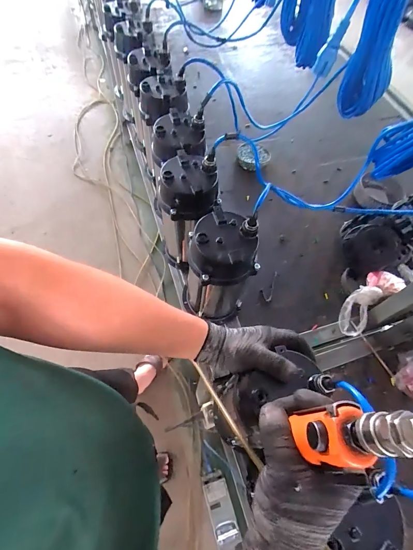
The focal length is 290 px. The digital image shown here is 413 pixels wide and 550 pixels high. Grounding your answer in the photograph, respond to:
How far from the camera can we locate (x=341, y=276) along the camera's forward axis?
0.75m

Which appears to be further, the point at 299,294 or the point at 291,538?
the point at 299,294

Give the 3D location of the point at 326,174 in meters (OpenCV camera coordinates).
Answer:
(0.394, -0.330, 0.951)

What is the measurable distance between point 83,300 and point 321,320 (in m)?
0.58

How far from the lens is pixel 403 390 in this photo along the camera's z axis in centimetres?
61.3

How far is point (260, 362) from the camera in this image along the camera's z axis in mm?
376

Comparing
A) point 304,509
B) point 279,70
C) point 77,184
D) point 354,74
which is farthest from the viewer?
point 77,184

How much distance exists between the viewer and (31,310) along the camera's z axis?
10.35 inches

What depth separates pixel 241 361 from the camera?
0.38m

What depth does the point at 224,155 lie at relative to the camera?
934mm

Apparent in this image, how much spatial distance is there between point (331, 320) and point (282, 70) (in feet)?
3.68

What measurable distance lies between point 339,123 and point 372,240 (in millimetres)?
519

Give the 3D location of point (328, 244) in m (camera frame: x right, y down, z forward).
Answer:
(0.333, -0.082, 0.791)

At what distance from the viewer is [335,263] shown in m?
0.77

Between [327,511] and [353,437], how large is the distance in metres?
0.08

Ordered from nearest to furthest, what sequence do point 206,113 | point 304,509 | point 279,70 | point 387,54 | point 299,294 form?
1. point 304,509
2. point 387,54
3. point 299,294
4. point 206,113
5. point 279,70

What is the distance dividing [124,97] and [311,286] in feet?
2.97

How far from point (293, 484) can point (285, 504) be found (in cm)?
1.7

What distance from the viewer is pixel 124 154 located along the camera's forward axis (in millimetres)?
1912

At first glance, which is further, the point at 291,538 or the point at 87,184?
the point at 87,184

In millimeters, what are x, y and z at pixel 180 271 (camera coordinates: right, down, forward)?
(-64, -8, 726)

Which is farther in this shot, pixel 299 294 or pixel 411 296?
pixel 299 294

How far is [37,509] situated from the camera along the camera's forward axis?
191 mm
